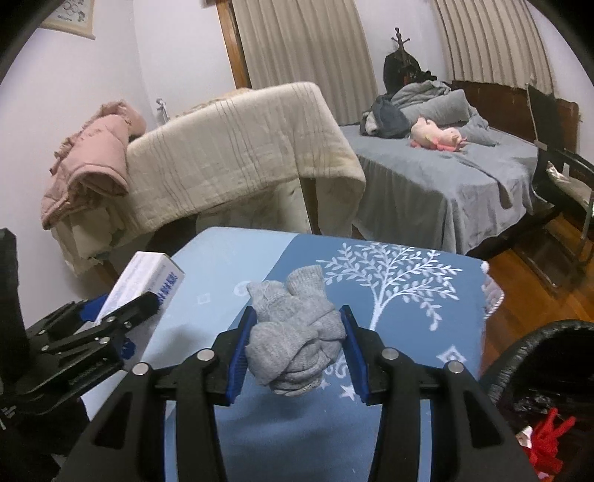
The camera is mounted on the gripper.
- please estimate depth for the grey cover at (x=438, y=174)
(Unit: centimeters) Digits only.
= 65
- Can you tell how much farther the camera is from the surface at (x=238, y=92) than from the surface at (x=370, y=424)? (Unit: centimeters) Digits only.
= 47
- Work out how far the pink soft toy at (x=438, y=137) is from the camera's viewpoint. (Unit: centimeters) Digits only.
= 84
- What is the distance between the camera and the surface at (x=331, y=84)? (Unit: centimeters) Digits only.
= 204
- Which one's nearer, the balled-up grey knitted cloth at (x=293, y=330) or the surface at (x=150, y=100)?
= balled-up grey knitted cloth at (x=293, y=330)
